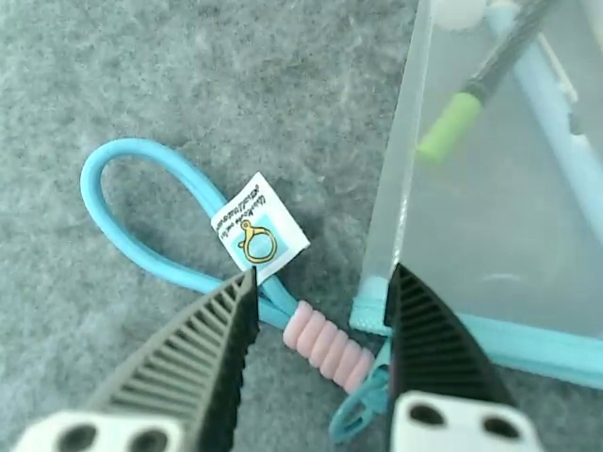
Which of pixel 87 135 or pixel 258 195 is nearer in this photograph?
pixel 258 195

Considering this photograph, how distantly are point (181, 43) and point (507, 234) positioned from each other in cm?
15.7

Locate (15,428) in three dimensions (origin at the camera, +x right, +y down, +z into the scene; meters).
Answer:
(-0.101, 0.072, 0.151)

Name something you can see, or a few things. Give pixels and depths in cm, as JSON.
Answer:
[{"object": "pouch", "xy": [491, 217], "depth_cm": 15.6}, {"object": "pink coil", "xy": [328, 342], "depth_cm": 14.1}]

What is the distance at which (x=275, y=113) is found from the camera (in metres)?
0.177

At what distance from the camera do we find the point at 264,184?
0.157m

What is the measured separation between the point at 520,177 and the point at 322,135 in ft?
0.251

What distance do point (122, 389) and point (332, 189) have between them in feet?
0.343

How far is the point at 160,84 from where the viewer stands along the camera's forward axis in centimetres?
18.5

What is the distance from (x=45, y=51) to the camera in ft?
0.631

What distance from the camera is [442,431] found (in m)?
0.073

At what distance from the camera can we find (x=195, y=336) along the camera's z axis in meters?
0.100

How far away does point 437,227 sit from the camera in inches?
6.17

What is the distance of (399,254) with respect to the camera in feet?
0.509

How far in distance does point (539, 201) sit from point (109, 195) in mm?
165

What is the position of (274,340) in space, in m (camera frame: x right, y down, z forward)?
(-0.009, 0.040, 0.151)
